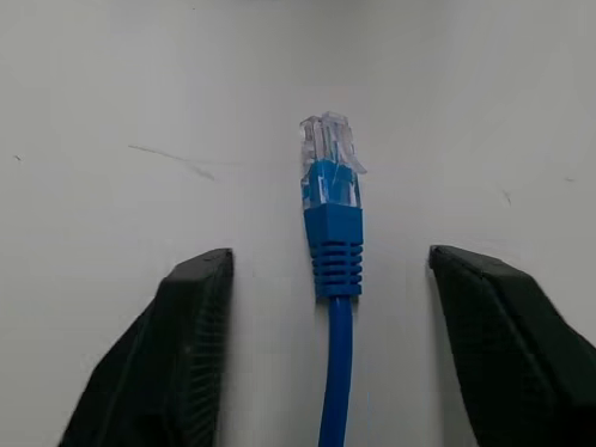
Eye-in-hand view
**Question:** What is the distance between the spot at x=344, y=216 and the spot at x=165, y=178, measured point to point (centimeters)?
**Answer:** 4.4 cm

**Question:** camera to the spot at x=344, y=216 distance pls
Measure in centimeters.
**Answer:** 10.1 cm

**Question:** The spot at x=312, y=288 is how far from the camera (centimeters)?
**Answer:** 10.4 cm

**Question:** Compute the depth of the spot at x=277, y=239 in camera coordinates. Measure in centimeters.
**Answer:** 10.8 cm

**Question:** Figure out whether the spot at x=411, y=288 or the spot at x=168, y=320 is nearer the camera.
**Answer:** the spot at x=168, y=320

